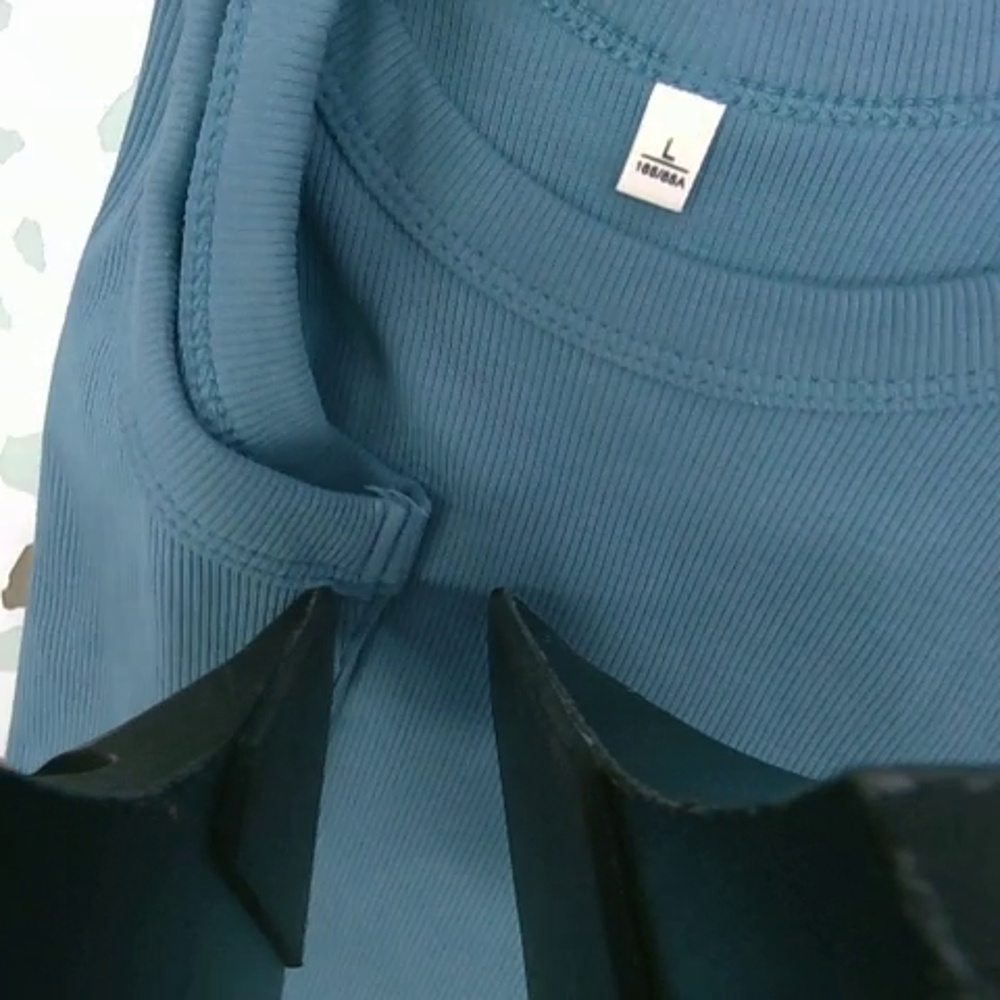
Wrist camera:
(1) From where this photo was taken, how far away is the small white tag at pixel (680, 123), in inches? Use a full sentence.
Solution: Along the camera's viewing axis, the small white tag at pixel (680, 123) is 5.0 in out.
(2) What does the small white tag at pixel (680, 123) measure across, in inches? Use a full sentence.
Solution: Width-wise, the small white tag at pixel (680, 123) comes in at 0.4 in.
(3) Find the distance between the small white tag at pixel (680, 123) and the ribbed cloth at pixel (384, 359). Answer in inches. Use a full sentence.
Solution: The 3D distance between the small white tag at pixel (680, 123) and the ribbed cloth at pixel (384, 359) comes to 2.4 in.
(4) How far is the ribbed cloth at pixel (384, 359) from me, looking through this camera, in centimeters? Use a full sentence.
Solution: The distance from the camera to the ribbed cloth at pixel (384, 359) is 14.8 cm.
